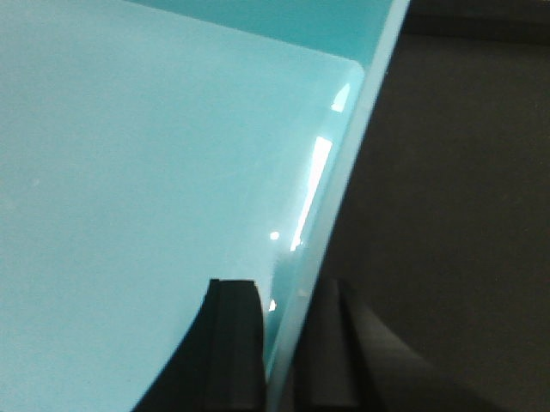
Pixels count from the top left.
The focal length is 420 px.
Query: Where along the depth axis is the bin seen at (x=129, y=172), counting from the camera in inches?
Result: 8.2 inches
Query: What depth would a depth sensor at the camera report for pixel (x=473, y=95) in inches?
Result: 27.0 inches
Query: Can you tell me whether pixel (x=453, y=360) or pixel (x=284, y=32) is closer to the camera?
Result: pixel (x=284, y=32)
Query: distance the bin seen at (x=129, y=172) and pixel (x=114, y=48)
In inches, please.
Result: 2.7 inches
